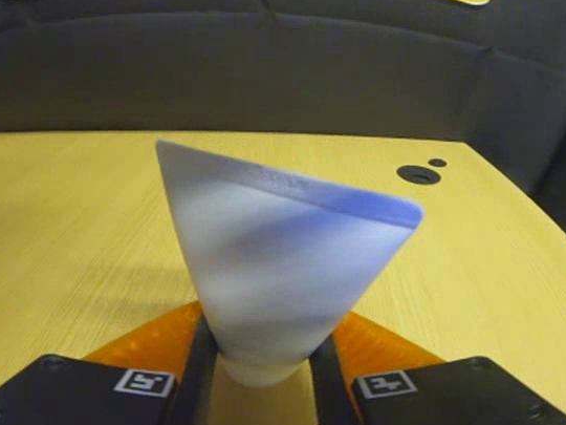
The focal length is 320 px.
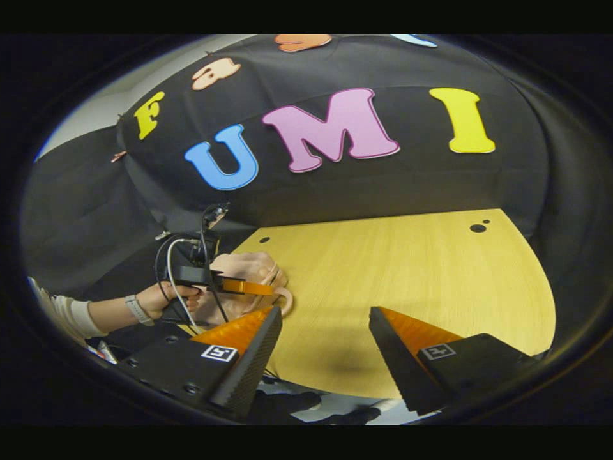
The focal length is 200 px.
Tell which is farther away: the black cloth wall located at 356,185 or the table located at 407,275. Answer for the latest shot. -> the black cloth wall
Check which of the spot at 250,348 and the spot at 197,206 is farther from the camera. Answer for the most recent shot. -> the spot at 197,206
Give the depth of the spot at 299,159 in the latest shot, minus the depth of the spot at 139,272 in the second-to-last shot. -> 41.9 centimetres
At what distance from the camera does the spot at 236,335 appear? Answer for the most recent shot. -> approx. 9.6 centimetres
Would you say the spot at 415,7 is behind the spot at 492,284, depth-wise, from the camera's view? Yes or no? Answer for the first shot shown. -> yes
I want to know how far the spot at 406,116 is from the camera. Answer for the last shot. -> approx. 40.4 centimetres
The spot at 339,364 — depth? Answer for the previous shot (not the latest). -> approx. 9.4 centimetres
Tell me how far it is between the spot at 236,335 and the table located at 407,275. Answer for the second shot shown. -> approx. 47.5 centimetres
